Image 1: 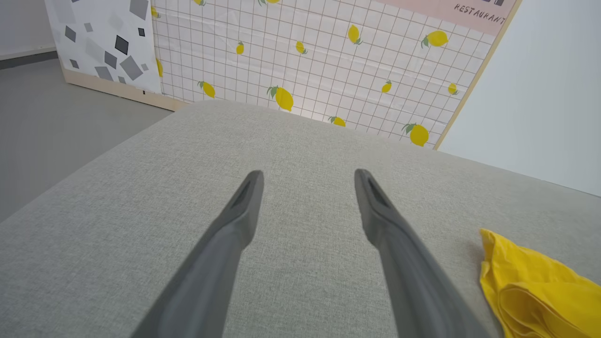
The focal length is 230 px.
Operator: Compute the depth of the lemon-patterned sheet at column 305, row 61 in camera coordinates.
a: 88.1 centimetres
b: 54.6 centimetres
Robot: a
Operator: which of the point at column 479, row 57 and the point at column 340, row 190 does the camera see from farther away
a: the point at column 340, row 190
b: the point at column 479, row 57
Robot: b
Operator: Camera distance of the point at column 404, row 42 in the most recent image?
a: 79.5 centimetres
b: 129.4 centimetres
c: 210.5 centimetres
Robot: a
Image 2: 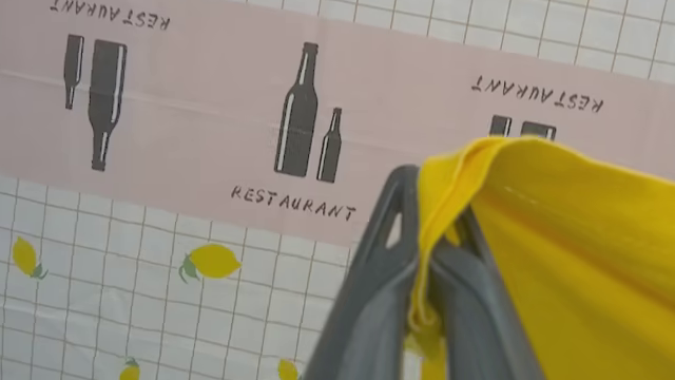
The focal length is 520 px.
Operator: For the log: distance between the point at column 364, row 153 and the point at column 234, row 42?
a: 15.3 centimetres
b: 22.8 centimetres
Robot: b
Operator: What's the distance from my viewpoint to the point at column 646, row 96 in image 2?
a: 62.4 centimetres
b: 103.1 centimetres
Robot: a
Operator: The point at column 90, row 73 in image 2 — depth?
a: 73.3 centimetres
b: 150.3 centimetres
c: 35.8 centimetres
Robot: a
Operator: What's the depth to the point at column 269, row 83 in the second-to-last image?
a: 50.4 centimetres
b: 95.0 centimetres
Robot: b
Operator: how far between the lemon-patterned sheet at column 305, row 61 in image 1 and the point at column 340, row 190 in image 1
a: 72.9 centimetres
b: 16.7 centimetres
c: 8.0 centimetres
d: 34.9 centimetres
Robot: a
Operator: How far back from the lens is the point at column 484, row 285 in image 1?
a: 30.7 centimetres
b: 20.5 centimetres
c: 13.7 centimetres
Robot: b
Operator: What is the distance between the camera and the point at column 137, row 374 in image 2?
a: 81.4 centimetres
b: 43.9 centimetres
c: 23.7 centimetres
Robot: a
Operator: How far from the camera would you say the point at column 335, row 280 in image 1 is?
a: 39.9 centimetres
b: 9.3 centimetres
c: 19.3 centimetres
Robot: c
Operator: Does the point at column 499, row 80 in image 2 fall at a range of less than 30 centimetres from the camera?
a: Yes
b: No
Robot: b
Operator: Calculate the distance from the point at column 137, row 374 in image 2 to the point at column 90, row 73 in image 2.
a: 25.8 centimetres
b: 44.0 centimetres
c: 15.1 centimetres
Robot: b
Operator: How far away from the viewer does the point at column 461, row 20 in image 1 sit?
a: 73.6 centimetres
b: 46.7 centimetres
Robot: a
